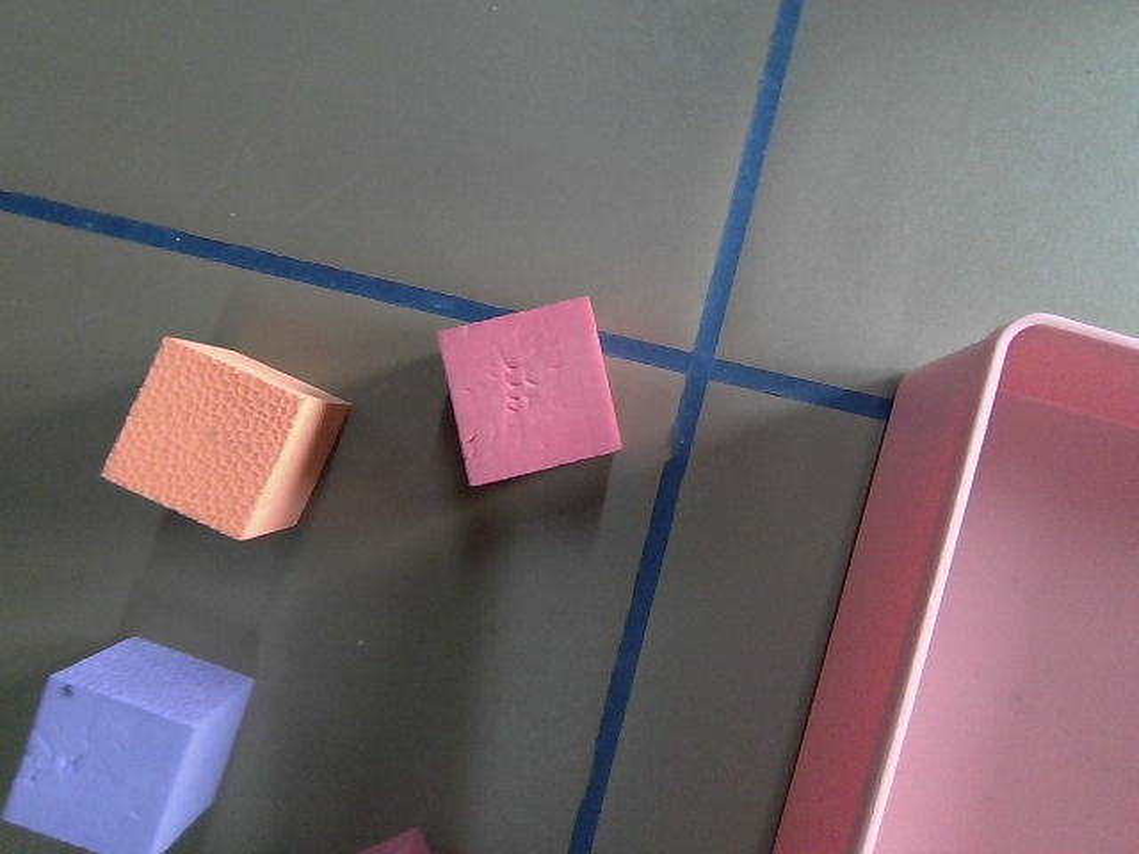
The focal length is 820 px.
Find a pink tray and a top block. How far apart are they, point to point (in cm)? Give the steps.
Pink tray: pixel (974, 721), depth ≈ 36.7 cm
Top block: pixel (226, 440), depth ≈ 31.4 cm
Gap across the image ≈ 33.6 cm
Depth gap = 36.7 − 31.4 = 5.3 cm
Straight-line distance = √(gap across the image² + depth gap²) = √(33.6² + 5.3²) = 34.0 cm
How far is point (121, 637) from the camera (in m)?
0.375
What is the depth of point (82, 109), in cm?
37.6
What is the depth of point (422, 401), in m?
0.374
